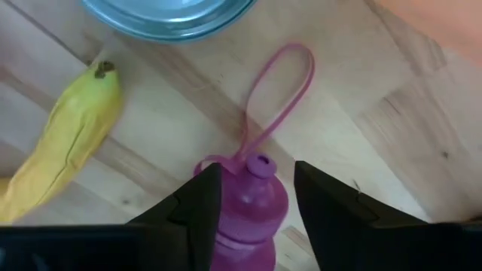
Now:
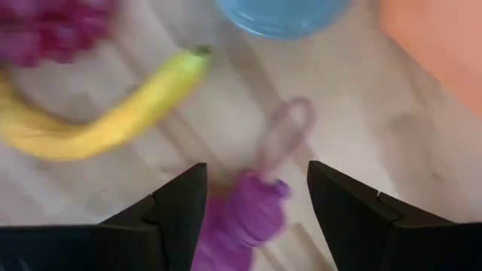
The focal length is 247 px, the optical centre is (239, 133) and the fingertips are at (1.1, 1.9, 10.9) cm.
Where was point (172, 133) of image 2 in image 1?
[116, 162]
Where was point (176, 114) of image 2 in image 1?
[112, 142]
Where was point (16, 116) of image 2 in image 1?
out of view
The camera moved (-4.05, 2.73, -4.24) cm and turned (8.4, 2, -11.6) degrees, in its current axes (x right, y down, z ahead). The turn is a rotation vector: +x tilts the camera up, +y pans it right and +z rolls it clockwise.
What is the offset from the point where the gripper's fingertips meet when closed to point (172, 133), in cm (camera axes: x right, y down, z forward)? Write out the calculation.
In image 1: (116, 162)
Lens distortion: small
Without the rotation = (116, 162) rotated by (-8.4, -2, 11.6) degrees = (95, 173)
Parallax in x = 95 - 172 = -77 px
Pixels from centre = 95 - 239 = -144 px
Depth = (focal length × move right - pixels from centre × move ahead) / parallax = (247 × (-4.05) - (-144) × (-4.24)) / (-77) = (-1000.35 - 610.56) / (-77) = -1610.91 / (-77) = 20.9 cm
Right of the camera = (x - centre x) × depth / focal length = (172 - 239) × 20.9 / 247 = -5.7 cm
Down from the camera = (y - centre y) × depth / focal length = (133 - 133) × 20.9 / 247 = 0.0 cm
Offset = (right, down, depth) - fingertips = (-5.7, 0.0, 20.9) - (1.1, 1.9, 10.9) = (-6.8, -1.9, 10.0) cm
Would the fingertips close on that exact spot? no
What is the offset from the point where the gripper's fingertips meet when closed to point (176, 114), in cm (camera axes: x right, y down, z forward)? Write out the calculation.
In image 1: (112, 142)
Lens distortion: small
Without the rotation = (112, 142) rotated by (-8.4, -2, 11.6) degrees = (97, 151)
Parallax in x = 97 - 176 = -79 px
Pixels from centre = 97 - 239 = -142 px
Depth = (focal length × move right - pixels from centre × move ahead) / parallax = (247 × (-4.05) - (-142) × (-4.24)) / (-79) = (-1000.35 - 602.08) / (-79) = -1602.43 / (-79) = 20.3 cm
Right of the camera = (x - centre x) × depth / focal length = (176 - 239) × 20.3 / 247 = -5.2 cm
Down from the camera = (y - centre y) × depth / focal length = (114 - 133) × 20.3 / 247 = -1.6 cm
Offset = (right, down, depth) - fingertips = (-5.2, -1.6, 20.3) - (1.1, 1.9, 10.9) = (-6.3, -3.5, 9.4) cm
Would the fingertips close on that exact spot? no
